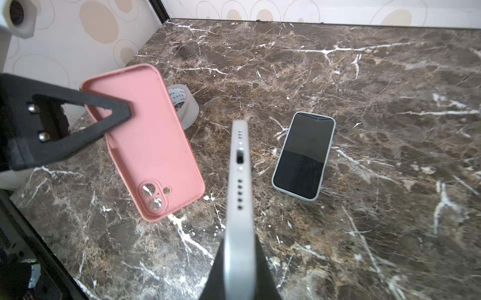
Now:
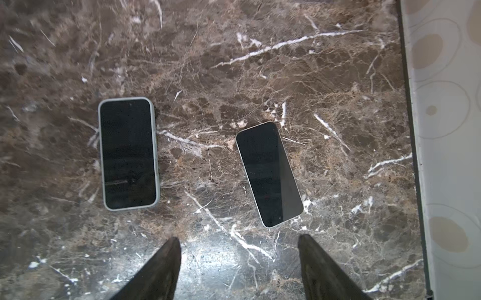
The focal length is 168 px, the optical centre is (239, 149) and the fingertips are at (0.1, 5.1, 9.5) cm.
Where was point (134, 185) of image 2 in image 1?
[299, 177]
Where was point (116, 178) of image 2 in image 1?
[287, 166]
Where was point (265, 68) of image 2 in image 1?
[469, 128]
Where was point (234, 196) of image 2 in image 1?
[403, 242]
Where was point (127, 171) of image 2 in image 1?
[298, 164]
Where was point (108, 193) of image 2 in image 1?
[276, 174]
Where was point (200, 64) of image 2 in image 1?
[386, 108]
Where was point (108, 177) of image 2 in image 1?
[281, 163]
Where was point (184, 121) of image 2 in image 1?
[357, 146]
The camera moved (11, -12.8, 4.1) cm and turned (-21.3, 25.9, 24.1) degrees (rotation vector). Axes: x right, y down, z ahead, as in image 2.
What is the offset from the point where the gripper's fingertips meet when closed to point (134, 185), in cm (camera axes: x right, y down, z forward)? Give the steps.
Same point in image 1: (299, 177)
Lens distortion: small
Corrected for the turn = (299, 177) rotated by (21.3, -25.9, -24.1) degrees = (215, 104)
Disparity in x = 215 - 134 = 81 px
Pixels from centre = 215 - 239 = -24 px
Depth = (focal length * move right - pixels from centre * move ahead) / disparity = (168 * 11 - (-24) * 4.1) / 81 = (1848 - (-98.4)) / 81 = 1946.4 / 81 = 24.0 cm
Right of the camera ≈ -14.9 cm
Down from the camera ≈ 4.9 cm
Offset = (right, down, depth) - fingertips = (-14.9, 4.9, 24.0) - (0.1, 5.1, 9.5) = (-15.0, -0.2, 14.5) cm
Between the fingers? no
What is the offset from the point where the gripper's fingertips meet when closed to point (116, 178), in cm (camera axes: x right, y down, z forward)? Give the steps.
Same point in image 1: (287, 166)
Lens distortion: small
Corrected for the turn = (287, 166) rotated by (21.3, -25.9, -24.1) degrees = (200, 98)
Disparity in x = 200 - 116 = 84 px
Pixels from centre = 200 - 239 = -39 px
Depth = (focal length * move right - pixels from centre * move ahead) / disparity = (168 * 11 - (-39) * 4.1) / 84 = (1848 - (-159.9)) / 84 = 2007.9 / 84 = 23.9 cm
Right of the camera ≈ -17.5 cm
Down from the camera ≈ 3.9 cm
Offset = (right, down, depth) - fingertips = (-17.5, 3.9, 23.9) - (0.1, 5.1, 9.5) = (-17.6, -1.2, 14.4) cm
Between the fingers? no
